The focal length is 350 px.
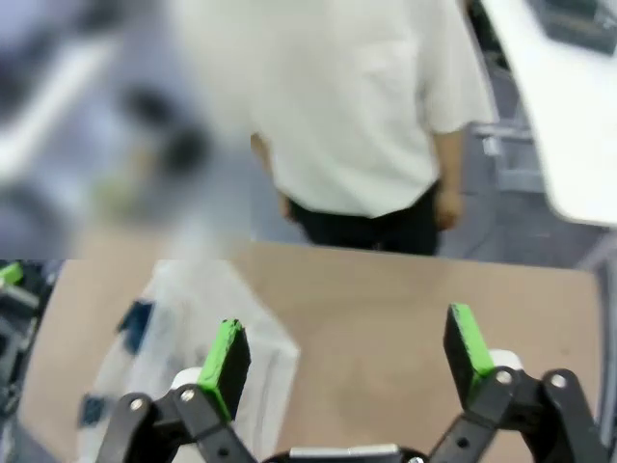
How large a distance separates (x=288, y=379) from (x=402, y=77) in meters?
0.469

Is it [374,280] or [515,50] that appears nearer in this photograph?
[374,280]

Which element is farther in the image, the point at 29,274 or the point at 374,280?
the point at 29,274

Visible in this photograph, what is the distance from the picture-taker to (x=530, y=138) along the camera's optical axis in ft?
5.254

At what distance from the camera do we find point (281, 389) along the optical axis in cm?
50.2

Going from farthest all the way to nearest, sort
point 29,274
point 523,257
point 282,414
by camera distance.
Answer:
1. point 29,274
2. point 523,257
3. point 282,414

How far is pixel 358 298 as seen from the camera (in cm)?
56.4

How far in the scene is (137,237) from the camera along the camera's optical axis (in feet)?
2.455

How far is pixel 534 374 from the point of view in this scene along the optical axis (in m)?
0.424

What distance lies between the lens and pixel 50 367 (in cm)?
59.0

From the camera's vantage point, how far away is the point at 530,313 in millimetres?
481

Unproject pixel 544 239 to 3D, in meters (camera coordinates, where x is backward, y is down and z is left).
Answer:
(-1.435, 0.005, -1.111)

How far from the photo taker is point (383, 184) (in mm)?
588

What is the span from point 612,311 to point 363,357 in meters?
1.463

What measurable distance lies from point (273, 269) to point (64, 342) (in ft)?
1.718

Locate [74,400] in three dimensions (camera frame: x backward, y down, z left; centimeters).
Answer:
(-54.1, 33.1, 48.9)

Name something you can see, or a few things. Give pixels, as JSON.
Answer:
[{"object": "blurred shopping bag", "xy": [184, 338]}]

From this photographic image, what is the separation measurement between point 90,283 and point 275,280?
473 mm
